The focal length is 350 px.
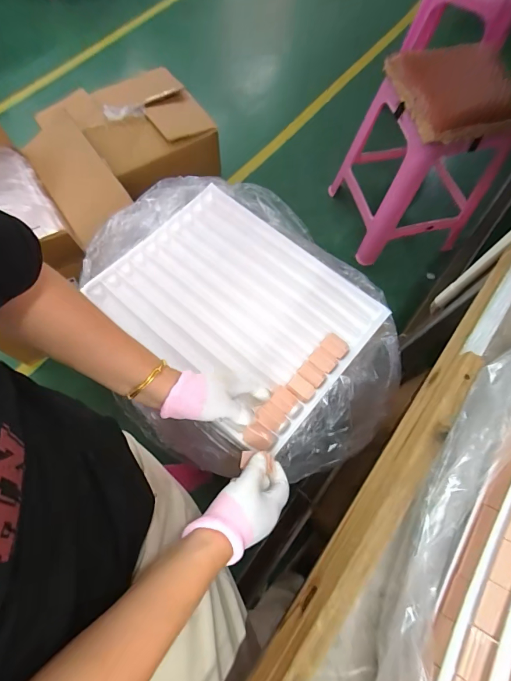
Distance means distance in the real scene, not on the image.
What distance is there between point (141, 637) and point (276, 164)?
154.0cm

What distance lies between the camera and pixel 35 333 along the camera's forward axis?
34.4 cm

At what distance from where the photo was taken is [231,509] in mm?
337

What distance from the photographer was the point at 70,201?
35.04 inches

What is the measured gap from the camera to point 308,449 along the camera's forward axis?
566 millimetres

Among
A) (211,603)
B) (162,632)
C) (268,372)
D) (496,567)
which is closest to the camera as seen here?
(496,567)

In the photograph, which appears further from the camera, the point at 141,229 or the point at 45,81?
the point at 45,81

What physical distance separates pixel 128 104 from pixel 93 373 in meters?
0.994

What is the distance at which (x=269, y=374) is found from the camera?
1.675ft

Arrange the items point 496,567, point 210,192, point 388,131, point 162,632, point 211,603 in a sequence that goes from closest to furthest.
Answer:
point 496,567 → point 162,632 → point 211,603 → point 210,192 → point 388,131

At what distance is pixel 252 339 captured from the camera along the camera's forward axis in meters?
0.534

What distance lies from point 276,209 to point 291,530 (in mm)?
703

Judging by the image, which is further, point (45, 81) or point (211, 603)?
point (45, 81)

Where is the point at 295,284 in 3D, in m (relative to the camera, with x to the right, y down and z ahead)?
(0.067, -0.094, 0.580)

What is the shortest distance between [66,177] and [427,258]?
112.2 cm

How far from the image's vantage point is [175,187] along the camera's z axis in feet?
2.234

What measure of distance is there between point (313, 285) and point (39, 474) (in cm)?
45.0

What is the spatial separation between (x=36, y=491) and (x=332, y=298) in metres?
0.461

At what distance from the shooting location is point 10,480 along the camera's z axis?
0.205 m

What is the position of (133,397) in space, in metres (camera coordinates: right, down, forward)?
(-0.131, 0.062, 0.371)

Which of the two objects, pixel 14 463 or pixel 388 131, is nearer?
pixel 14 463

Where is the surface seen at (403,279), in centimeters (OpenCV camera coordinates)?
(52.3, -21.6, 122.4)

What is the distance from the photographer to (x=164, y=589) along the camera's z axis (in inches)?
11.37
